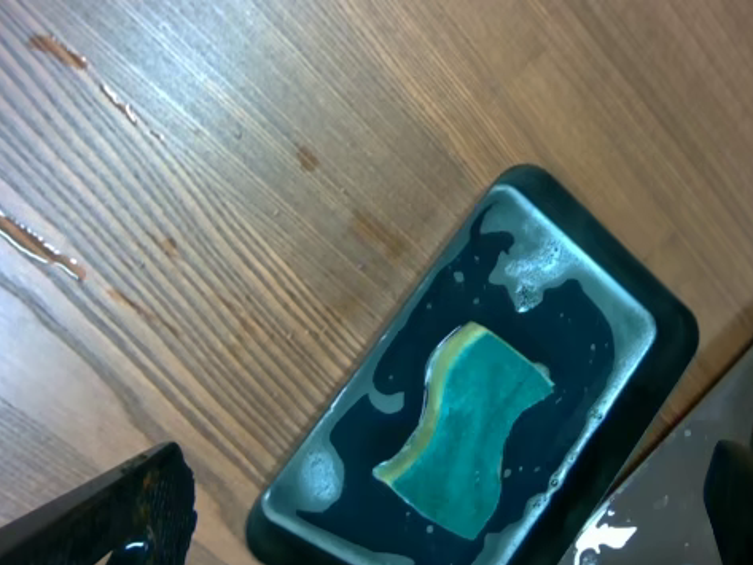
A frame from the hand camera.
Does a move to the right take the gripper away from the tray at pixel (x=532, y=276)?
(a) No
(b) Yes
a
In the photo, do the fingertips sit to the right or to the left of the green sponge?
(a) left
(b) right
a
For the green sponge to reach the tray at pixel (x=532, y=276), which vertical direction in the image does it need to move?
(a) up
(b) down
a
